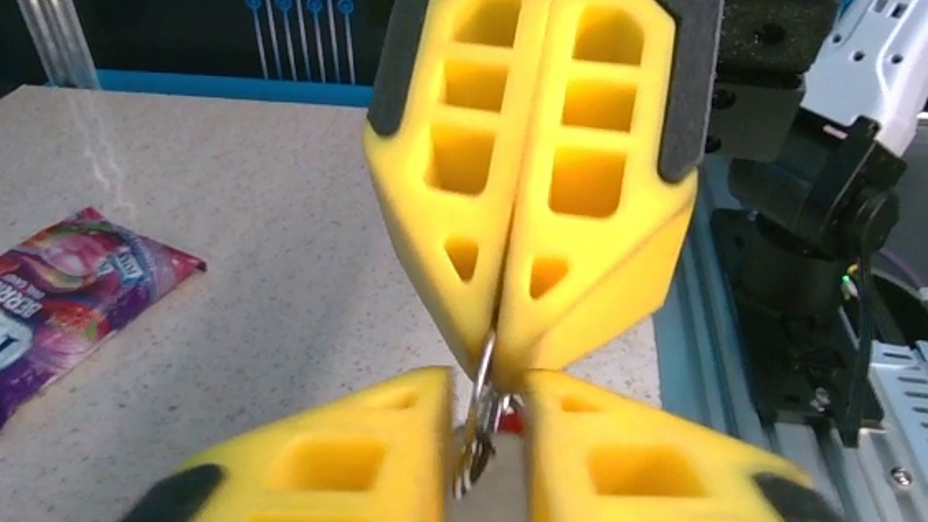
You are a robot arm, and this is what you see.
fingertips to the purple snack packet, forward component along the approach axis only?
24.6 centimeters

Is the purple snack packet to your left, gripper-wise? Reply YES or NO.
YES

